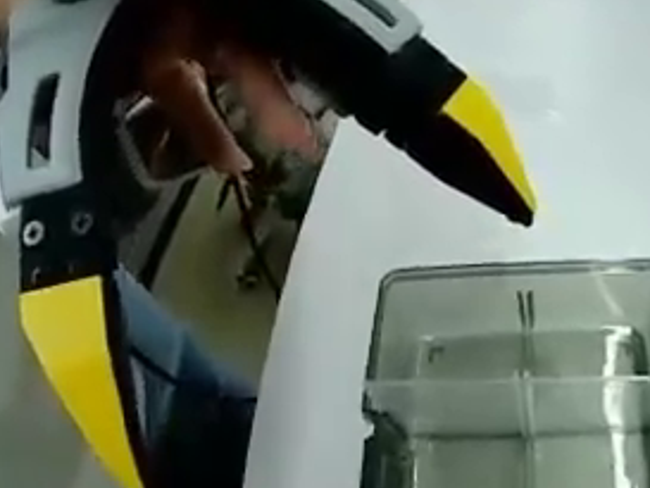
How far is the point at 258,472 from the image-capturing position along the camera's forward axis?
22.6 centimetres

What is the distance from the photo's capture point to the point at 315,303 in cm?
27.9

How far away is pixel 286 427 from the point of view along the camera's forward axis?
235mm

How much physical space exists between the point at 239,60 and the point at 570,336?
18.1 cm

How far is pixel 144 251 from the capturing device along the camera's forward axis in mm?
1685

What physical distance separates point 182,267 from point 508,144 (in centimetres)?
159.8

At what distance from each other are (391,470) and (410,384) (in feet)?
0.131

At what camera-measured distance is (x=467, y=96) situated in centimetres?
14.3

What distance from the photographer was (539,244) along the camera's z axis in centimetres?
24.7

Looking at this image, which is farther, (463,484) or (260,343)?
(260,343)

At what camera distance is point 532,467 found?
17.4 centimetres

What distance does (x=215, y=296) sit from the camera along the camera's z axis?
58.12 inches

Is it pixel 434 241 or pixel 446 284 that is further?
pixel 434 241

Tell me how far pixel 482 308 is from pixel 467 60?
0.273 metres

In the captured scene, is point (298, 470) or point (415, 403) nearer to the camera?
point (415, 403)

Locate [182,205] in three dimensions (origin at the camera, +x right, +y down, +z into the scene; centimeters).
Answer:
(-54.8, -16.4, 186.1)

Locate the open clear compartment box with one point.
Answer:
(420, 305)

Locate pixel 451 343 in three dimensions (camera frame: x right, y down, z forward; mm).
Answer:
(59, 47, 226)
